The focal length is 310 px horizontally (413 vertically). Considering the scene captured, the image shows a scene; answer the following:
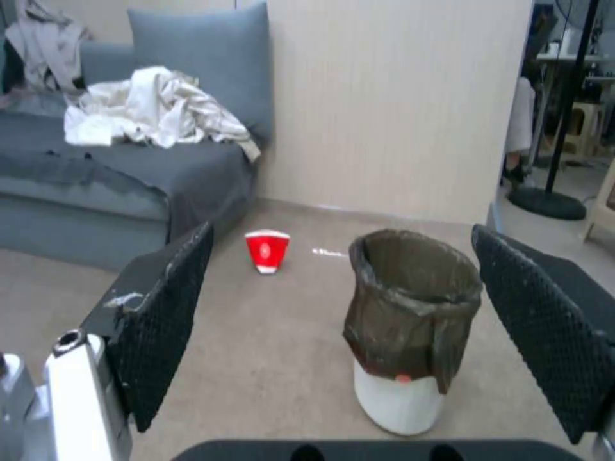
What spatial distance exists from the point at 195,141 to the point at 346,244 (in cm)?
66.7

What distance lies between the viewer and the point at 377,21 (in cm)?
136.0

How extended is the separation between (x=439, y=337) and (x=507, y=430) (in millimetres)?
248

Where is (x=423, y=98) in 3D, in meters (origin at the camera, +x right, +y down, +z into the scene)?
(0.518, -0.451, 1.411)

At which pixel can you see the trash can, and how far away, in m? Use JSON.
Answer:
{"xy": [410, 332], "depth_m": 0.540}

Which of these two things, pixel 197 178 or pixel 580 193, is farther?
pixel 580 193

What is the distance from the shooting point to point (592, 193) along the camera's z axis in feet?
7.244

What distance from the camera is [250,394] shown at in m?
0.661

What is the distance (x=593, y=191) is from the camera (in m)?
2.243

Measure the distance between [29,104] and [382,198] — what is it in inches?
67.54

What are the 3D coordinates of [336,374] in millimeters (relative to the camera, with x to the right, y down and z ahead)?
(65, 241, 724)

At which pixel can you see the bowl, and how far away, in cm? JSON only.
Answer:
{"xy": [268, 251], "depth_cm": 105.3}

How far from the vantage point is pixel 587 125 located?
3.210 metres

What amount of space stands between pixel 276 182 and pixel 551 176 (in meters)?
1.585

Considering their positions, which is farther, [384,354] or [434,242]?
[434,242]

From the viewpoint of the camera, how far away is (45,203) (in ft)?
3.220

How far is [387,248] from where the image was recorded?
2.324 feet

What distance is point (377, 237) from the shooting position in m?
0.692

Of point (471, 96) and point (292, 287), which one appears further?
point (471, 96)
